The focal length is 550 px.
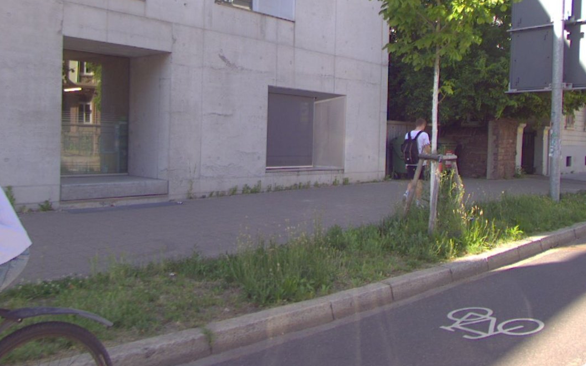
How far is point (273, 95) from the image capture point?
559 inches

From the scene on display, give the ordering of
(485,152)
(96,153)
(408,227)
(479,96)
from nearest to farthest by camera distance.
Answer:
1. (408,227)
2. (96,153)
3. (479,96)
4. (485,152)

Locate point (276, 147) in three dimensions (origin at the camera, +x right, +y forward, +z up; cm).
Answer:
(-47, 1441, 88)

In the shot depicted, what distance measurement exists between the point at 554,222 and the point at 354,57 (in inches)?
321

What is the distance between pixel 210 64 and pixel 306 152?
13.8ft

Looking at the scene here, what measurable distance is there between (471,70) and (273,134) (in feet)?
25.0

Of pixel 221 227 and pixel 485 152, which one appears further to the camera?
pixel 485 152

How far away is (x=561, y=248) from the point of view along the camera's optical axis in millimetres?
8757

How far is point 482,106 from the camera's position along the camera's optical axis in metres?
18.8

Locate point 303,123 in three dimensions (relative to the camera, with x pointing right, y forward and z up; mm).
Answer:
(280, 15169, 1580)

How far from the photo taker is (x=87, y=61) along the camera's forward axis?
45.8 feet

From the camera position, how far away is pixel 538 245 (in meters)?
8.55

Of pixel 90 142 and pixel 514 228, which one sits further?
pixel 90 142

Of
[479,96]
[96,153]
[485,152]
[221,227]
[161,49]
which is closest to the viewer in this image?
[221,227]

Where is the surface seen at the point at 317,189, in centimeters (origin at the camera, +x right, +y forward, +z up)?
(62, 1459, -15)

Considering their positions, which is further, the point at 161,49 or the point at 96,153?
the point at 96,153

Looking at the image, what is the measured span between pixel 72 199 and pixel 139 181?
146cm

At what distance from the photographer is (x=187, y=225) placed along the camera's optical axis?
8729 mm

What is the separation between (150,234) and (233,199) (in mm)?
4262

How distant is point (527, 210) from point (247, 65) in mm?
6742

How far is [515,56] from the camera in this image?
14.7m

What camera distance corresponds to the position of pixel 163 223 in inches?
346

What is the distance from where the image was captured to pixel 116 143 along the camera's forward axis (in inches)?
491
